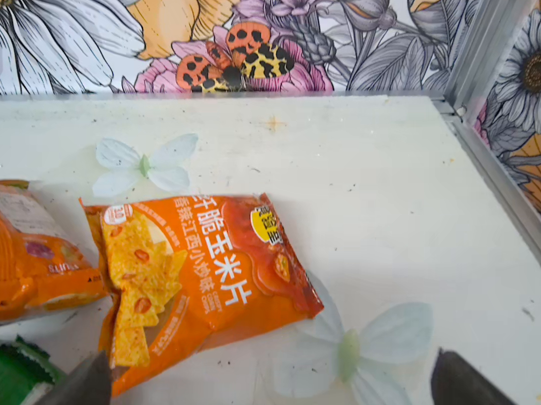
With a tolerance of 50 millimetres, is the gripper pointed at the orange packet seen at (203, 271)? Write 1 for yes and 0 for no.
0
Distance the end effector must still advance to draw level with the orange packet seen at (203, 271)? Reply in plain English.
The axial distance from the jaws to the orange packet seen at (203, 271) is 106 millimetres.
